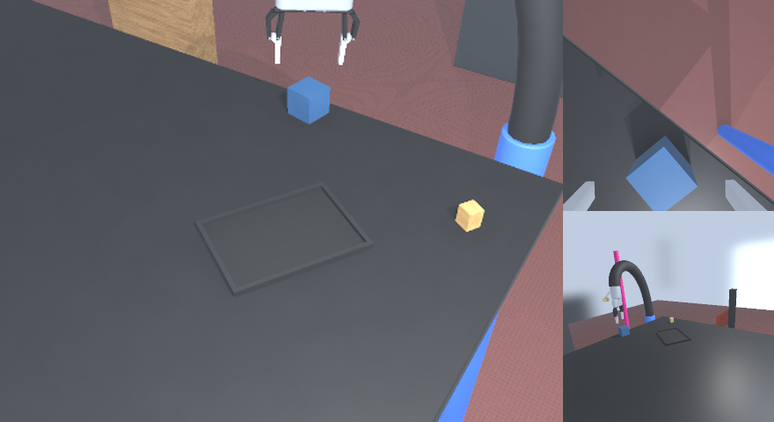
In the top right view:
Euclidean distance, fingertips → the cube? No need to be exact.
roughly 43 millimeters
